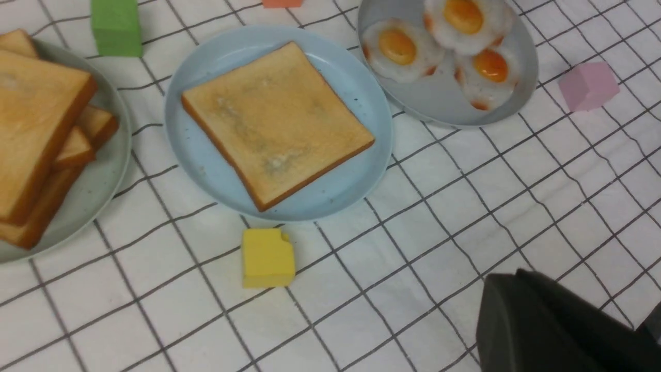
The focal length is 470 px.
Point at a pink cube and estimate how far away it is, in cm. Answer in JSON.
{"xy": [588, 84], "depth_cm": 45.5}
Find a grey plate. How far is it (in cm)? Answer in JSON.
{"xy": [430, 98], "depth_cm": 44.6}
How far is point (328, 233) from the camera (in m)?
0.376
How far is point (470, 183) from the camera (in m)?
0.423
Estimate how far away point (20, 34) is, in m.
0.345
